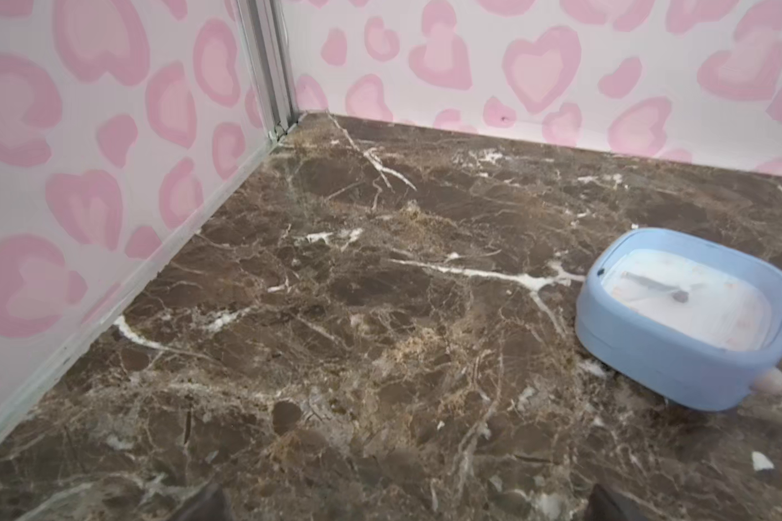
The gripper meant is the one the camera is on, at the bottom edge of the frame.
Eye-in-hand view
Straight-line range from the fingertips to the small clock: 189 mm.
